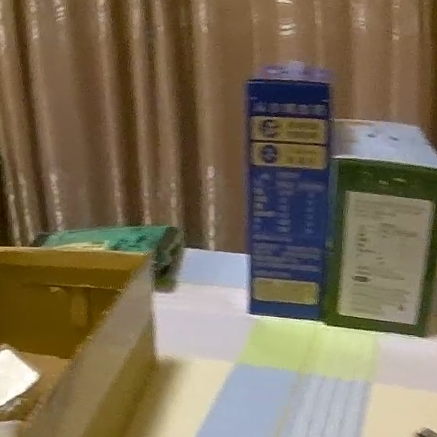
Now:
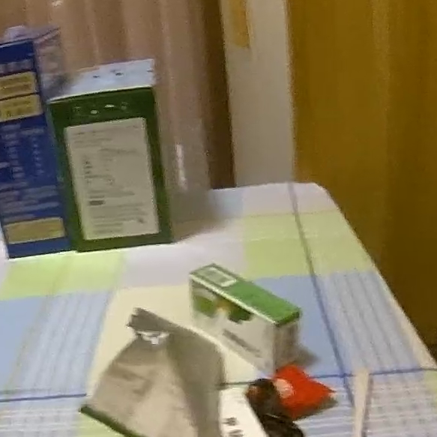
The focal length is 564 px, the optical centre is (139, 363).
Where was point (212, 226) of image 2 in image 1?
out of view
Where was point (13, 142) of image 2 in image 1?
[286, 191]
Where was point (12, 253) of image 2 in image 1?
[254, 309]
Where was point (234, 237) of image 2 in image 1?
out of view
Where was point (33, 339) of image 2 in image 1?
[286, 423]
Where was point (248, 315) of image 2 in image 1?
out of view
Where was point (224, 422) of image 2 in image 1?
out of view
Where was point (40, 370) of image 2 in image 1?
out of view
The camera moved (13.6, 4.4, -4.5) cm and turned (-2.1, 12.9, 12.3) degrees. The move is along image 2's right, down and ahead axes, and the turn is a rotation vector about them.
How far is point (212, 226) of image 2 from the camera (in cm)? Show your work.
In image 1: out of view, so can't triangulate
Depth ≈ 72.7 cm
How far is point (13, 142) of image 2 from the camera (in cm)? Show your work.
In image 1: (286, 191)
Lens distortion: too large to triangulate
Depth ≈ 63.1 cm
